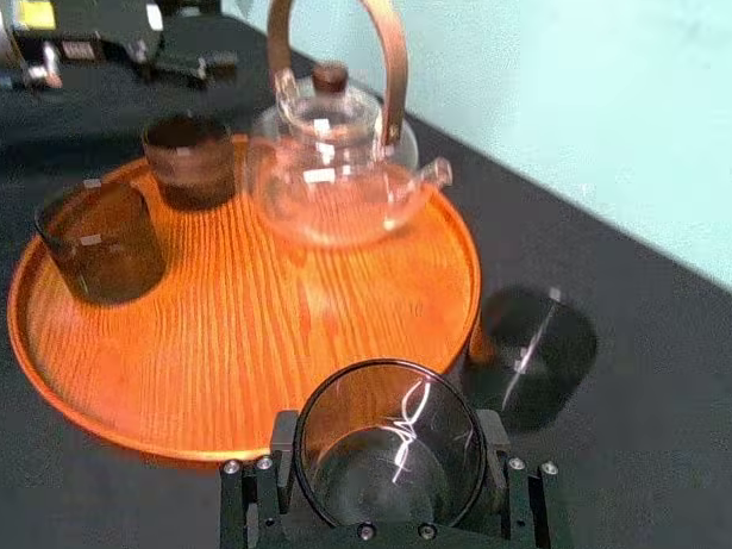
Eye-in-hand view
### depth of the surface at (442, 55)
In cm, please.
52.5 cm.

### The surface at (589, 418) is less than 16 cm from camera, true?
No.

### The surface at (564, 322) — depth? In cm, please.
28.3 cm.

